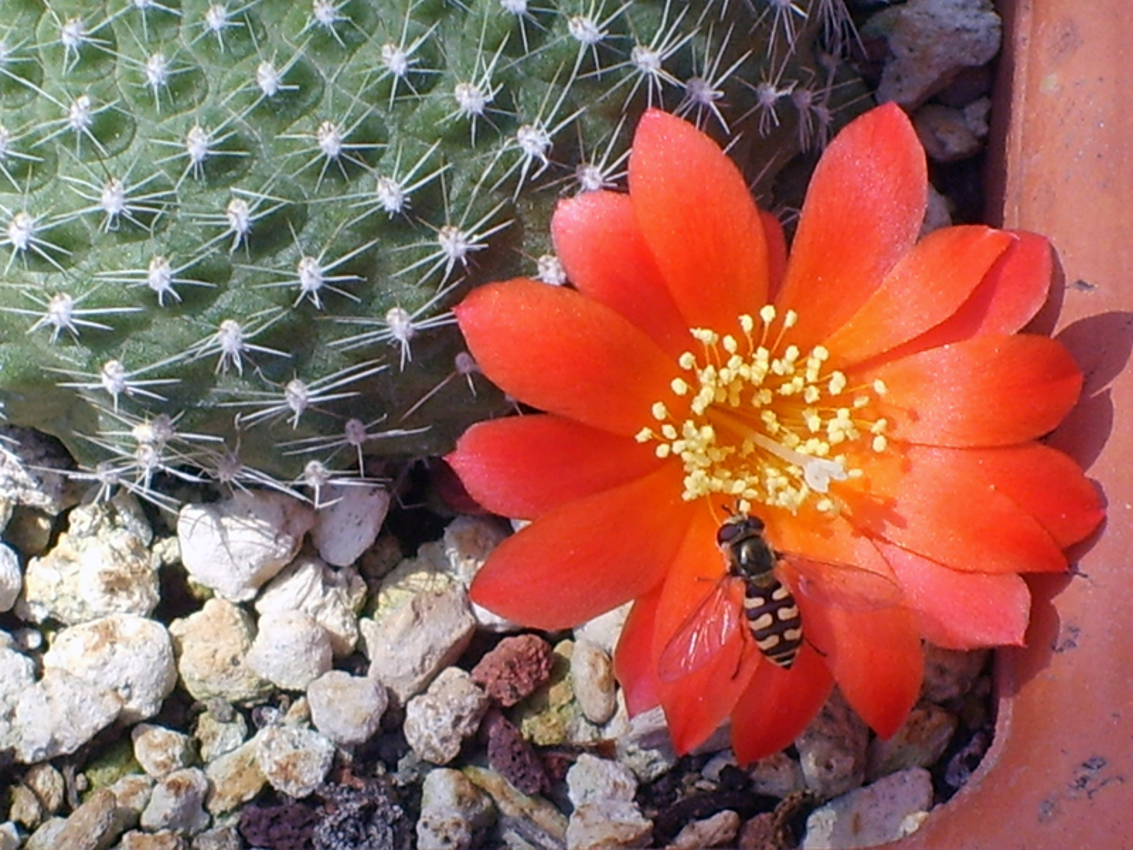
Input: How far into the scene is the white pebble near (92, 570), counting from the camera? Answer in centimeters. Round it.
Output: 13 cm.
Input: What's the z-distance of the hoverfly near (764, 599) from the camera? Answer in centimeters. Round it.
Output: 11 cm.
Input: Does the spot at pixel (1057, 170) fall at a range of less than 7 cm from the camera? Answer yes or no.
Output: No.
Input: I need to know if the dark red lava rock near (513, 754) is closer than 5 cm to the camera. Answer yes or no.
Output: No.
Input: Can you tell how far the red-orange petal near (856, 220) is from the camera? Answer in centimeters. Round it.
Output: 12 cm.
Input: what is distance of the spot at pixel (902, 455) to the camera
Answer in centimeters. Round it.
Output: 12 cm.
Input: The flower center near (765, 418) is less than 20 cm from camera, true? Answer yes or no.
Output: Yes.
